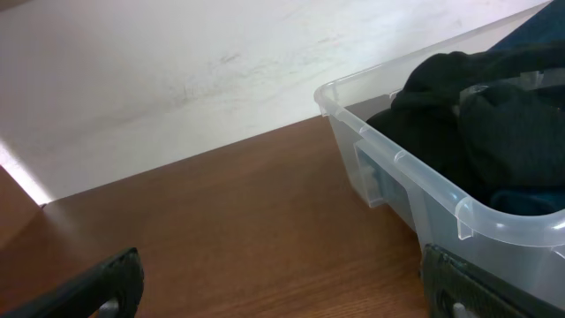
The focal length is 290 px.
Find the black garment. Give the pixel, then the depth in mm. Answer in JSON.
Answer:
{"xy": [494, 124], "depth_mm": 180}

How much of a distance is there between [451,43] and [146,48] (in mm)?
500

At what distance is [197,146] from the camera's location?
632 millimetres

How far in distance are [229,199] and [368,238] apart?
0.758 ft

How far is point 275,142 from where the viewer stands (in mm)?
574

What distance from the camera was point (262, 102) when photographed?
0.601 meters

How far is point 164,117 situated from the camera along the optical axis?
59.5cm

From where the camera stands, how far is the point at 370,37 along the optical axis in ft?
1.835

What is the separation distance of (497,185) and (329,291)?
170 millimetres

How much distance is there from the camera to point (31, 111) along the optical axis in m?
0.562

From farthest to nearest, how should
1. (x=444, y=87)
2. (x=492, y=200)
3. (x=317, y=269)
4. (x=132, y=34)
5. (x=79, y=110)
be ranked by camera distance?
(x=79, y=110) > (x=132, y=34) > (x=317, y=269) > (x=444, y=87) > (x=492, y=200)

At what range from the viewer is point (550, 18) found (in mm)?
321

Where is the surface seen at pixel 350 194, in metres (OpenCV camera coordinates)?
(0.087, 0.046, 0.378)

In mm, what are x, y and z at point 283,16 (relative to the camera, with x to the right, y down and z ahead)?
(0, -265, 527)

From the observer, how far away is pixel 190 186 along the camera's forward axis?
52.6cm

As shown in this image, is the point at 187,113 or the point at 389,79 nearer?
the point at 389,79

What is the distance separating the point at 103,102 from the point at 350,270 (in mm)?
559

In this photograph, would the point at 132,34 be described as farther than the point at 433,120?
Yes
